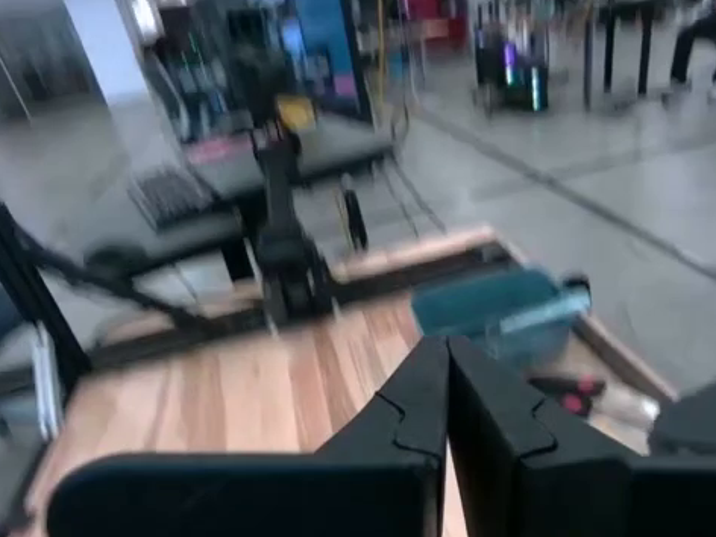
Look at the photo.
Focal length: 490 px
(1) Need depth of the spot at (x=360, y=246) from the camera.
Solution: Approx. 5.7 ft
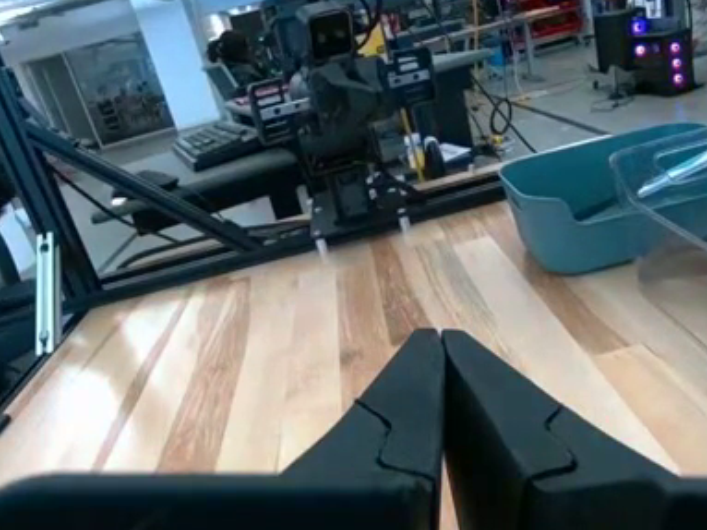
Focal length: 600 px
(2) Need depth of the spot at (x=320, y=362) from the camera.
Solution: Approx. 1.6 ft
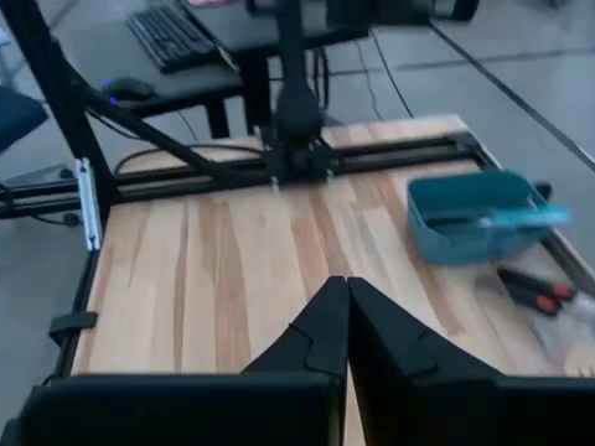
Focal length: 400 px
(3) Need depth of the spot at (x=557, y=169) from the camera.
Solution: Approx. 7.2 ft
